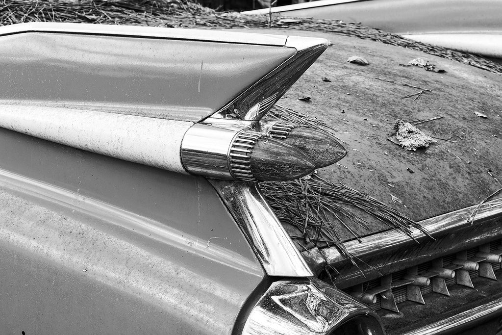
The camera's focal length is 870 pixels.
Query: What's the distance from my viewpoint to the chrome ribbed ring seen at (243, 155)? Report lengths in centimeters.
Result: About 142.6 cm.
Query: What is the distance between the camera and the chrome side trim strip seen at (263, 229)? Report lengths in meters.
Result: About 1.483 m.
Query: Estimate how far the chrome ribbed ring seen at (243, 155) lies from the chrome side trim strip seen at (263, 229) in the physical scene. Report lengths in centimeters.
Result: About 14.1 cm.
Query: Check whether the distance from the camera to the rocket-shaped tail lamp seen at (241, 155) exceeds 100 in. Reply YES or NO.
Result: NO.
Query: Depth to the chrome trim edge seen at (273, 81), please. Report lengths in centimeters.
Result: About 149.2 cm.
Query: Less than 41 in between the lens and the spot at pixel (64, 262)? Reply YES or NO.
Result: NO.
